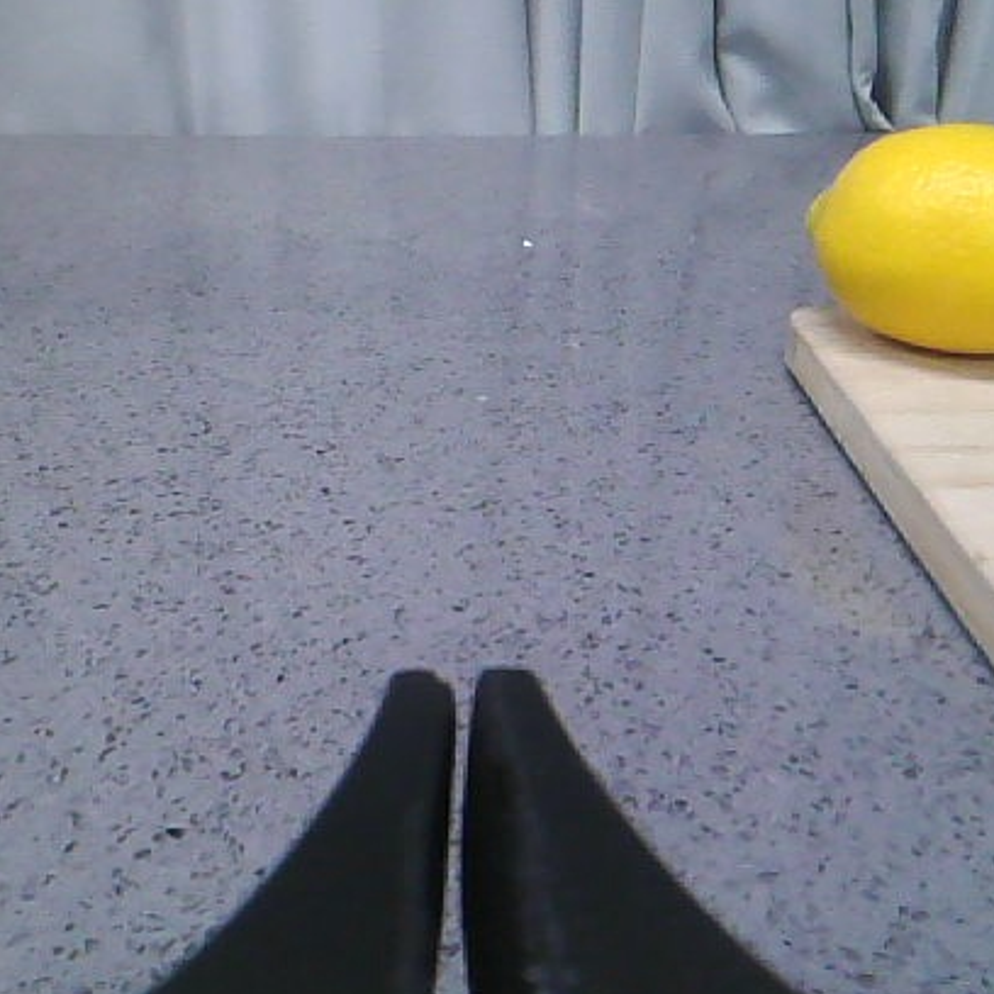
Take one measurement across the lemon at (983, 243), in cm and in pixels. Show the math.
Actual span ≈ 6.3 cm
Opposite edges: (983, 125), (983, 352)
Span in pixels = 352 − 125 = 227 px
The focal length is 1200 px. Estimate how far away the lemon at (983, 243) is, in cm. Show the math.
Distance = focal length × actual span ÷ span in pixels = 1200 × 6.3 ÷ 227 = 33.3 cm
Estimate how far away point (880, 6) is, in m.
0.668
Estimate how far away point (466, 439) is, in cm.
34.6
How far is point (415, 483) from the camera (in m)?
0.322
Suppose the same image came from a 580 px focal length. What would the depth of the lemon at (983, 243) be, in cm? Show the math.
Distance = focal length × actual span ÷ span in pixels = 580 × 6.3 ÷ 227 = 16.1 cm
